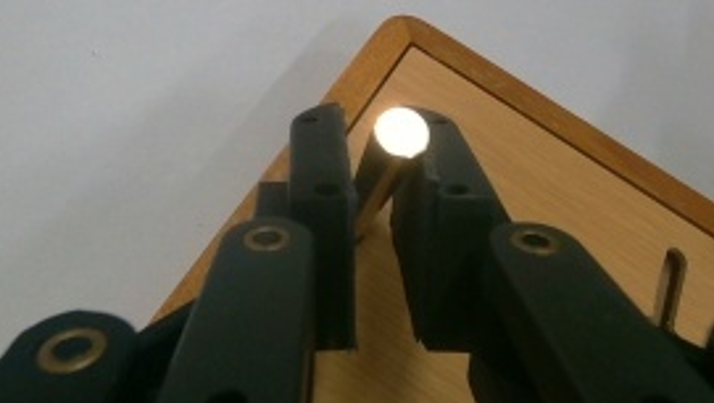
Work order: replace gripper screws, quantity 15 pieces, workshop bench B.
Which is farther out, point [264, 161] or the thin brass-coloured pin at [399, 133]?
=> point [264, 161]
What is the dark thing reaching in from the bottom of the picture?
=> A two-fingered gripper
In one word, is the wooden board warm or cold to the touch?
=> Unknown
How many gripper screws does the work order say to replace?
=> The work order says to replace 15 gripper screws.
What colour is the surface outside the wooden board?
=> It is a pale greyish white.
